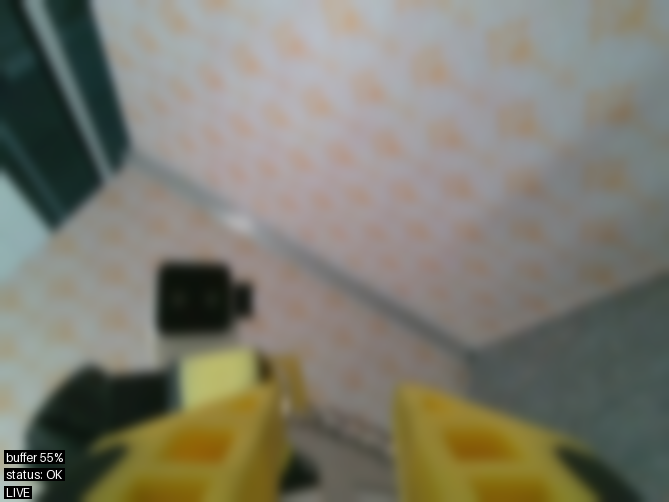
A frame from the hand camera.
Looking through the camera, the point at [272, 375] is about 15.0 cm away.
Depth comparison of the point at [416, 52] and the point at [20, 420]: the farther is the point at [20, 420].
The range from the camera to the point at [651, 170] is 45.7 cm.
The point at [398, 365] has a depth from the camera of 93.8 cm.
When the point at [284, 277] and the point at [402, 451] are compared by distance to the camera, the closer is the point at [402, 451].
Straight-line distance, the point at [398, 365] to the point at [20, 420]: 73.5 cm.
